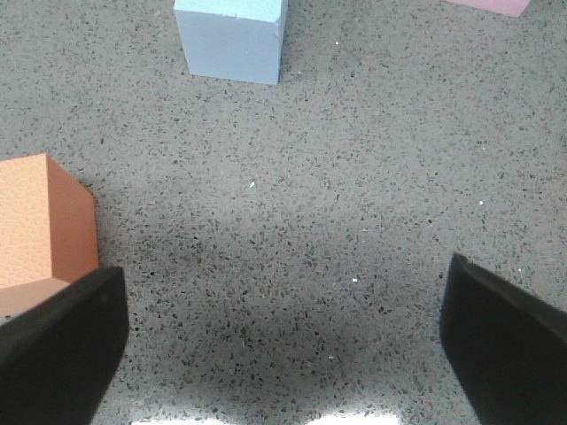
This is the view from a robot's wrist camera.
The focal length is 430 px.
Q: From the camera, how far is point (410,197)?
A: 27.1 cm
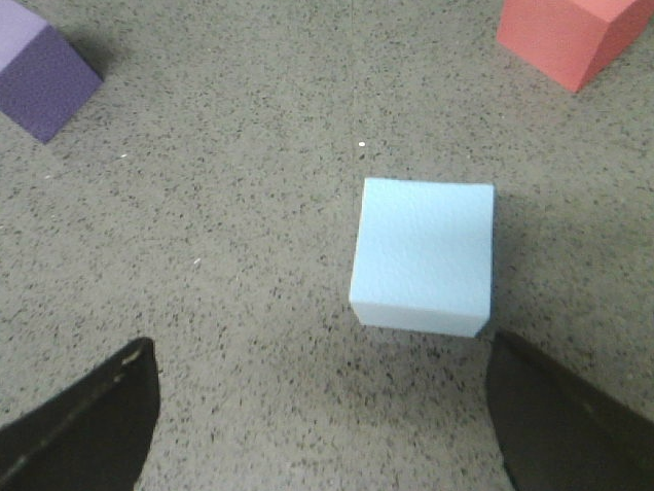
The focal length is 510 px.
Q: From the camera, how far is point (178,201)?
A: 32.0 cm
